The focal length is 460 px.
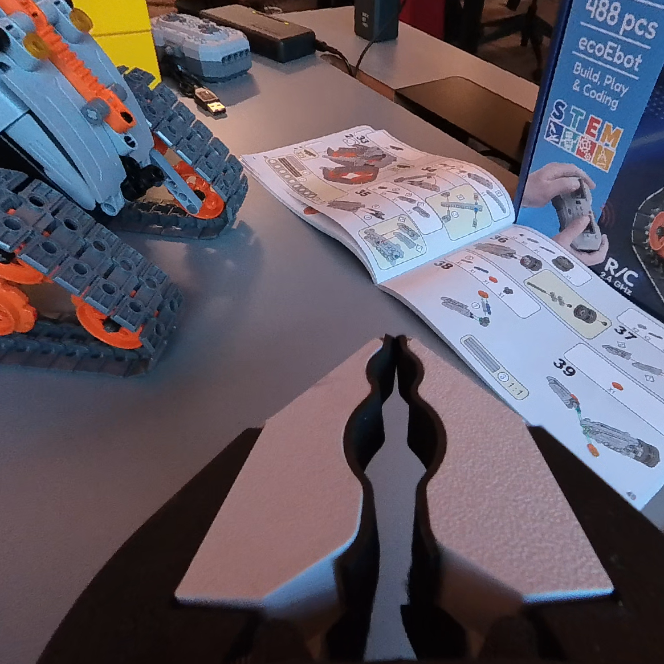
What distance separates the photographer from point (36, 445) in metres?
0.218

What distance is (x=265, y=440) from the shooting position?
9.4cm

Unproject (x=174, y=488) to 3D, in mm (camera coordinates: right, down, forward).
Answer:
(-64, 67, 200)

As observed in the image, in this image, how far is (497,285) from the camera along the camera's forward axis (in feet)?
0.893

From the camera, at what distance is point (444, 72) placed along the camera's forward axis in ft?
1.802

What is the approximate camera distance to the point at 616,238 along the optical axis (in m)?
0.260

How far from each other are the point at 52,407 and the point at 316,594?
0.208 metres

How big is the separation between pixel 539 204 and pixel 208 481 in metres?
0.293

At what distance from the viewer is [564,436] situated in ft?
0.668

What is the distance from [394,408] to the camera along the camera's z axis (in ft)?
0.728

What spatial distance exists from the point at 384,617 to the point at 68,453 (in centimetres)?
15.1

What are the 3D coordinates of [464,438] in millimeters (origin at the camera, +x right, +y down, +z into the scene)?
(27, 22, 88)

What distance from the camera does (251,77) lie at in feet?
1.704

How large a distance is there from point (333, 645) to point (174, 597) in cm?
11.5

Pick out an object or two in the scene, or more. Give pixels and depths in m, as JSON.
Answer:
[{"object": "black power brick", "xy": [264, 28], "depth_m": 0.557}, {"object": "open instruction booklet", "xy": [506, 300], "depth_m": 0.265}, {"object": "grey battery block", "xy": [202, 45], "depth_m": 0.480}, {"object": "grey table", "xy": [33, 484], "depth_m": 0.205}]
